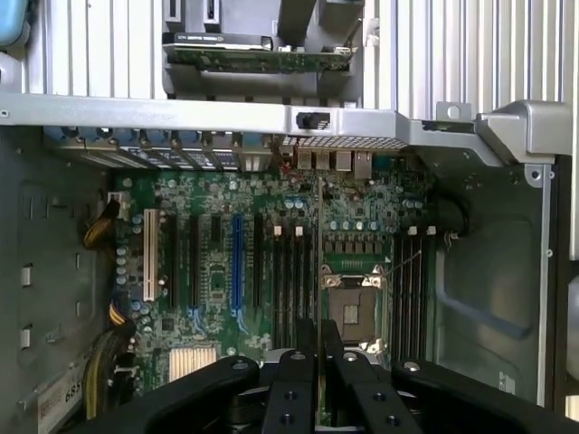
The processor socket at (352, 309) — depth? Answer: 36.5 cm.
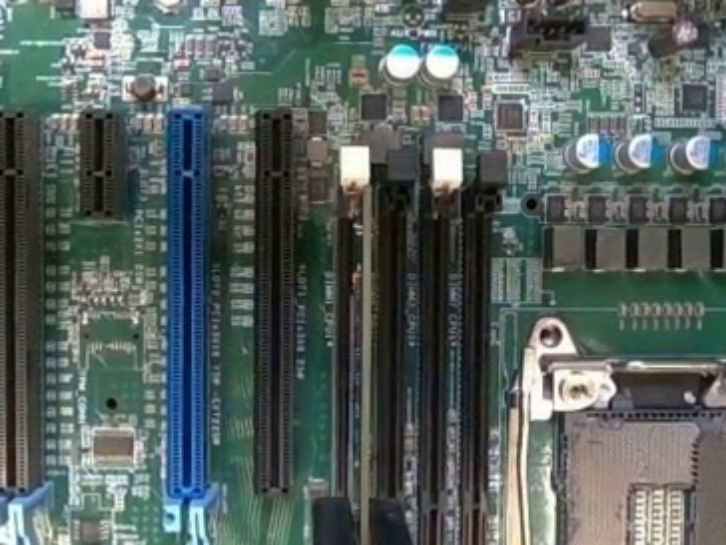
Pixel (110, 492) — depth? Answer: 18.7 cm.
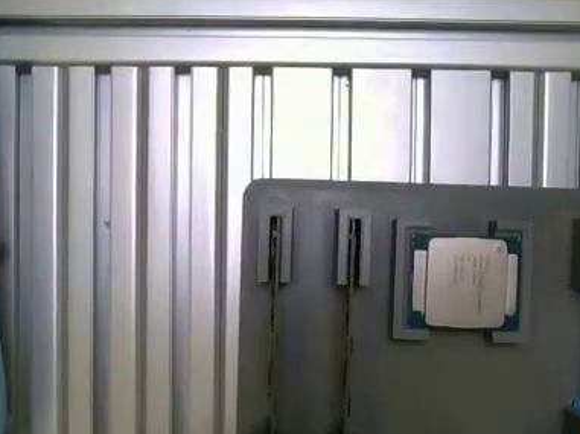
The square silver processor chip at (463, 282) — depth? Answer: 27.9 cm.
